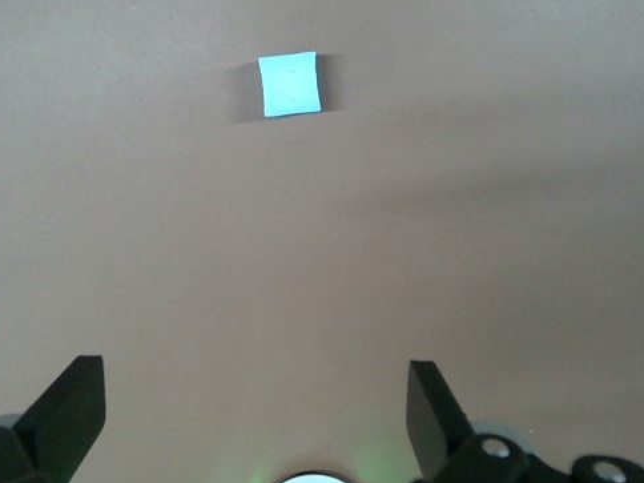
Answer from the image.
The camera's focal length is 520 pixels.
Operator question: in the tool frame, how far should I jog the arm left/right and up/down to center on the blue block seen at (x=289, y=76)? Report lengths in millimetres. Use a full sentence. The in-plane displacement from the gripper axis to the blue block seen at (x=289, y=76) amounts to 10 millimetres to the right and 153 millimetres up.
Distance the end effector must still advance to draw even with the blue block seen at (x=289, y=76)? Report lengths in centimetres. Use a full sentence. The remaining forward travel before the fingers are even with the blue block seen at (x=289, y=76) is 38.8 centimetres.
